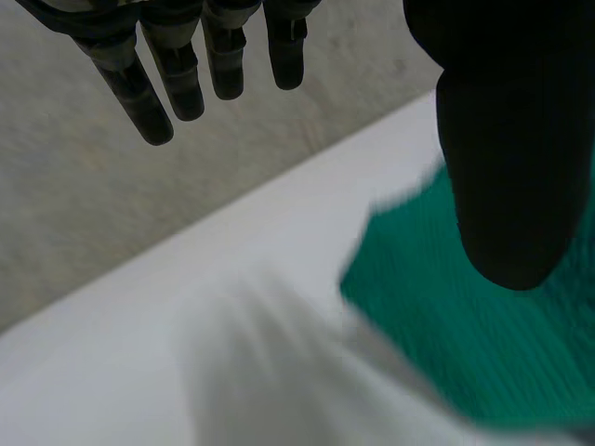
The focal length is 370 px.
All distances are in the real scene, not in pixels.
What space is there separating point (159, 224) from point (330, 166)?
27.2 cm

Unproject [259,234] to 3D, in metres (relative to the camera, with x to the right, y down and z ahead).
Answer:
(-0.047, 0.010, 0.444)

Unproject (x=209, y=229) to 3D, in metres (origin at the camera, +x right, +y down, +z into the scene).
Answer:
(-0.127, 0.004, 0.523)

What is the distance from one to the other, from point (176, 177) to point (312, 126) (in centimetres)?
23.7

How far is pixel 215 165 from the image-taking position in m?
0.558

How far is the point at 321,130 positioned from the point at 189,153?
22.3 centimetres

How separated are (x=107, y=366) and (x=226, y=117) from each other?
0.371 meters

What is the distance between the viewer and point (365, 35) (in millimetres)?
609

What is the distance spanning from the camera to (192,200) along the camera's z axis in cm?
55.7

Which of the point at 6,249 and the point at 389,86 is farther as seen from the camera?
the point at 389,86

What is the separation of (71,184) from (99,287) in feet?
0.470

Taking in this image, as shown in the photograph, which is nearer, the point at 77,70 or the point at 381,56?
the point at 77,70

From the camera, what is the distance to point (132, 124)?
1.623 feet

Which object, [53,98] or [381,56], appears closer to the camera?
[53,98]

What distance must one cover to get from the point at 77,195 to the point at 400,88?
0.557m

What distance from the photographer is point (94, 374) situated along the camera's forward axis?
1.040ft

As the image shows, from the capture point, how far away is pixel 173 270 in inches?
17.61

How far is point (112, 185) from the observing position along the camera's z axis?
0.504 meters

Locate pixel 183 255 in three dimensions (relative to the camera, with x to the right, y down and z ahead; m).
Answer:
(-0.149, 0.039, 0.475)

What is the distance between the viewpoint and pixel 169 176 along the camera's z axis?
0.534m

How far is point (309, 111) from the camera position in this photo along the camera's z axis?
602 millimetres
